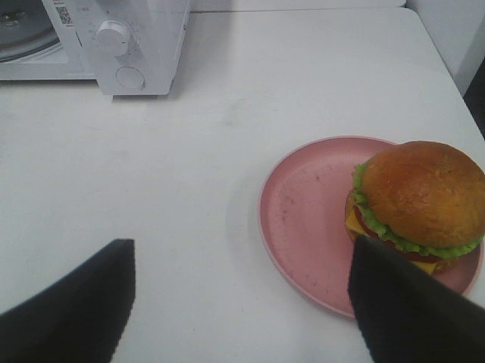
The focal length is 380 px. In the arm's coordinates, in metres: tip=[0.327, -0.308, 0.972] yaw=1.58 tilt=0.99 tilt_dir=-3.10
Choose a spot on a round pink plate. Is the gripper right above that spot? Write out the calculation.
Round pink plate: pixel (303, 220)
Going straight down, the gripper lands: below the image
Gap right in the image ≈ 0.060 m
Gap up in the image ≈ 0.140 m
Image right, in the arm's axes = (cos(yaw), sin(yaw)) = (cos(1.58), sin(1.58)) = (-0.009, 1.000)
Image up, in the arm's axes = (-sin(yaw), cos(yaw)) = (-1.000, -0.009)
Move = gap right × image right + gap up × image up = 0.060 × (-0.009, 1.000) + 0.140 × (-1.000, -0.009) = (-0.141, 0.059) m
Goal = tip + move = (0.327, -0.308) + (-0.141, 0.059) = (0.186, -0.249) m
Length of the move = √((-0.141)² + 0.059²) = 0.153 m
Lined up (within 0.02 m)? 0.153 ≥ 0.02, so no
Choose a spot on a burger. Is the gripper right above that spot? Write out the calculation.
Burger: pixel (417, 198)
Going straight down, the gripper lands: below the image
Gap right in the image ≈ 0.135 m
Gap up in the image ≈ 0.109 m
Image right, in the arm's axes = (cos(yaw), sin(yaw)) = (cos(1.58), sin(1.58)) = (-0.009, 1.000)
Image up, in the arm's axes = (-sin(yaw), cos(yaw)) = (-1.000, -0.009)
Move = gap right × image right + gap up × image up = 0.135 × (-0.009, 1.000) + 0.109 × (-1.000, -0.009) = (-0.110, 0.134) m
Goal = tip + move = (0.327, -0.308) + (-0.110, 0.134) = (0.217, -0.174) m
Length of the move = √((-0.110)² + 0.134²) = 0.173 m
Lined up (within 0.02 m)? 0.173 ≥ 0.02, so no
